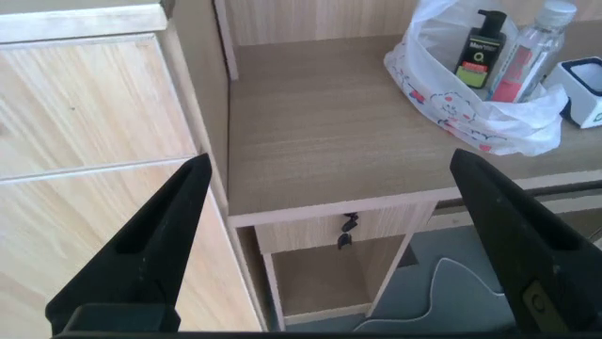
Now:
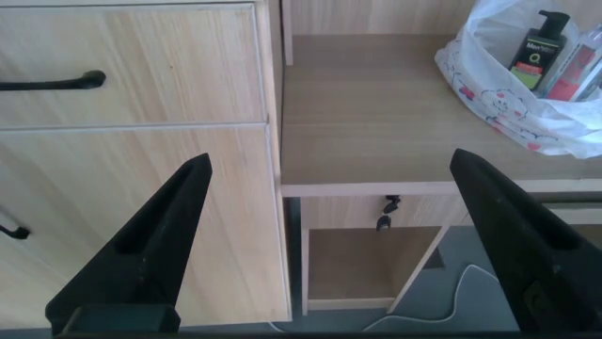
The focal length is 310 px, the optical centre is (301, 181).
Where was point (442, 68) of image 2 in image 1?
[391, 72]
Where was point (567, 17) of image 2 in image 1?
[504, 15]
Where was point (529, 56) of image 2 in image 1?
[473, 56]
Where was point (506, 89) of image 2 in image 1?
[453, 92]
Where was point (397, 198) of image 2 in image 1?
[354, 215]
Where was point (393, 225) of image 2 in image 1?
[355, 240]
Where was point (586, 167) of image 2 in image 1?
[536, 164]
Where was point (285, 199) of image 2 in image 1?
[238, 228]
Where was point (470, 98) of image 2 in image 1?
[421, 102]
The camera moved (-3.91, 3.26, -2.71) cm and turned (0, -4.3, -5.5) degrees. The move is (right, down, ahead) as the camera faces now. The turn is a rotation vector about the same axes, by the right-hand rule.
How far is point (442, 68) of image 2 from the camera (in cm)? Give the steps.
In image 1: (391, 72)
Lens distortion: small
Without the rotation = (391, 72) rotated by (0, 4.3, 5.5) degrees = (427, 80)
Parallax in x = 427 - 442 = -15 px
Pixels from centre = 427 - 301 = 126 px
Depth = (focal length * move right - pixels from centre * move ahead) / parallax = (310 * (-3.91) - 126 * (-2.71)) / (-15) = (-1212.1 - (-341.46)) / (-15) = -870.64 / (-15) = 58.0 cm
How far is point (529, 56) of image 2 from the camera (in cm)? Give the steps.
In image 1: (473, 56)
Lens distortion: small
Without the rotation = (473, 56) rotated by (0, 4.3, 5.5) degrees = (517, 69)
Parallax in y = 69 - 56 = 13 px
Pixels from centre = 69 - 181 = -112 px
Depth = (focal length * move down - pixels from centre * move ahead) / parallax = (310 * 3.26 - (-112) * (-2.71)) / 13 = (1010.6 - 303.52) / 13 = 707.08 / 13 = 54.4 cm
